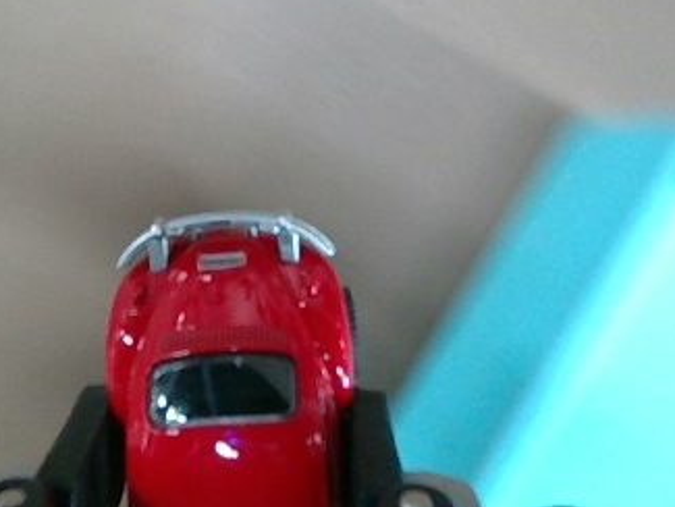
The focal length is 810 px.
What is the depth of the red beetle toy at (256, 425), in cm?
13.2
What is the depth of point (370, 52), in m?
0.285
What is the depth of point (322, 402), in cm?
13.2
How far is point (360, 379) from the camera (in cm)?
29.8
